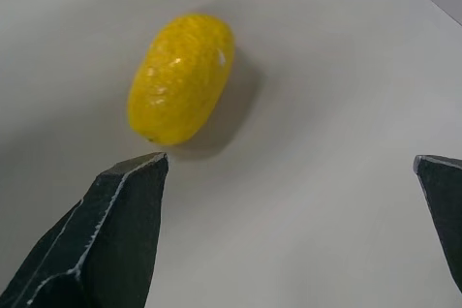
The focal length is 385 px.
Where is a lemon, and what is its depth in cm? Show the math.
Pixel: (182, 78)
Opposite edges: (150, 141), (212, 16)
Apparent span = √((212 − 150)² + (141 − 16)²) = 140 px
Actual span ≈ 7.4 cm
Distance = focal length × actual span ÷ apparent span = 385 × 7.4 ÷ 140 = 20.4 cm
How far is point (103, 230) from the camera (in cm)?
6.3
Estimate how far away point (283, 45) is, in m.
0.25
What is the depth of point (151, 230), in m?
0.09
